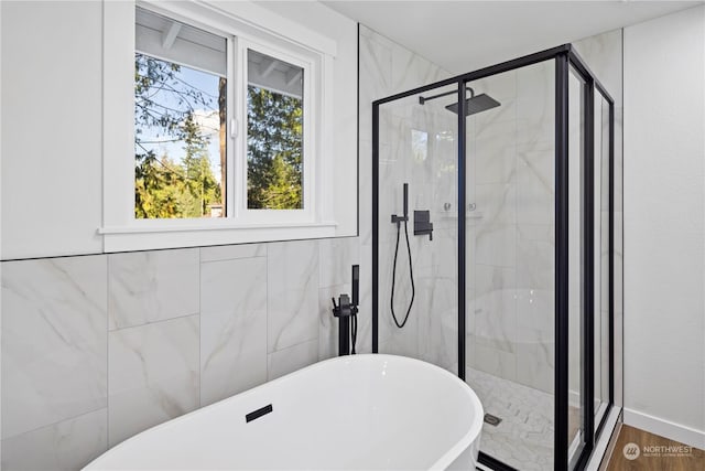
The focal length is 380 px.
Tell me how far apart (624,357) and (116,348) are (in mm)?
2978

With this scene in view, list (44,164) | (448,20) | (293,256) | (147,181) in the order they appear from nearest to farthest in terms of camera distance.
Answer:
(44,164), (147,181), (293,256), (448,20)

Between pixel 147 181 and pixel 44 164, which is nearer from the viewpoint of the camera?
pixel 44 164

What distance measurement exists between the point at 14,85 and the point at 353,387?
179 centimetres

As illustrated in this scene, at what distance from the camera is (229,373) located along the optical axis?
69.6 inches

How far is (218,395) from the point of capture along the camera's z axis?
1.74 meters

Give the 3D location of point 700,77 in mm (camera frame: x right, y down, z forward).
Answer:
(2049, -929, 2240)

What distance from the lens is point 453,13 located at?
229 centimetres

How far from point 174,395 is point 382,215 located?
1.51m

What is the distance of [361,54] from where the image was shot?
7.89 ft

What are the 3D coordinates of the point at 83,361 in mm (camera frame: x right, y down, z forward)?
(-970, 452, 1368)

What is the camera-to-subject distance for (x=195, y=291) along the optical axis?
1650 mm

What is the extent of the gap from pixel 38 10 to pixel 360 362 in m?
1.90

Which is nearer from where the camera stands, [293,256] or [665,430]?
[293,256]

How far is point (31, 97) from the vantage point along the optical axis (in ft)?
4.12

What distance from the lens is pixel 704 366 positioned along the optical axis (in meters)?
2.26

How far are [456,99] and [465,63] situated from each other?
3.89ft

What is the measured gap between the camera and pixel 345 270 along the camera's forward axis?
2.29m

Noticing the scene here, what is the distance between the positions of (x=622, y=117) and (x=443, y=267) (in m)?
1.60

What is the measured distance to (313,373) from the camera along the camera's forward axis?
1.82 metres

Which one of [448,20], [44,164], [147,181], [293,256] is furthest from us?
[448,20]

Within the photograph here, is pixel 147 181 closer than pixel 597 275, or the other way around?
pixel 147 181

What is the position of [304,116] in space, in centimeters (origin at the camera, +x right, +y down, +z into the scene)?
(-28, -68, 219)
